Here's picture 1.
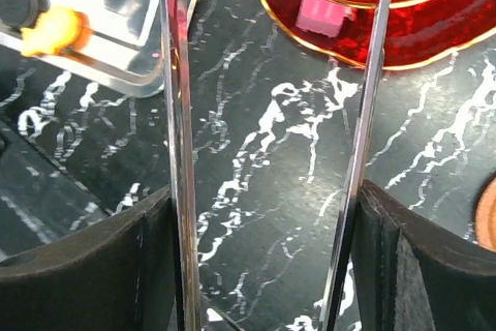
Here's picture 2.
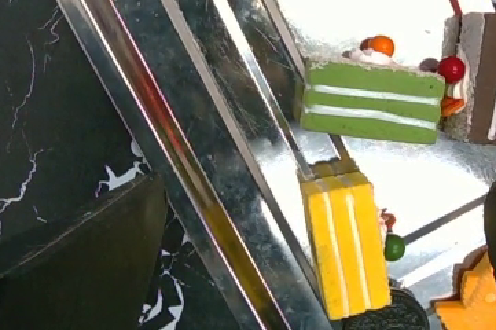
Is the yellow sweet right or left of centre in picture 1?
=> left
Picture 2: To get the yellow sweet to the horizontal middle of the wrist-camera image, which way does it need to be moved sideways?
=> left
